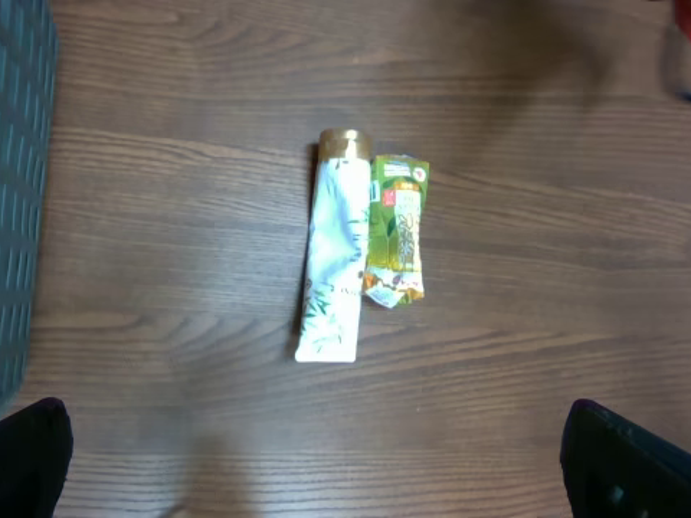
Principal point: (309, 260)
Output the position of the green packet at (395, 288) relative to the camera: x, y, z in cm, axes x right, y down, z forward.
(7.7, 2.5, 41.9)
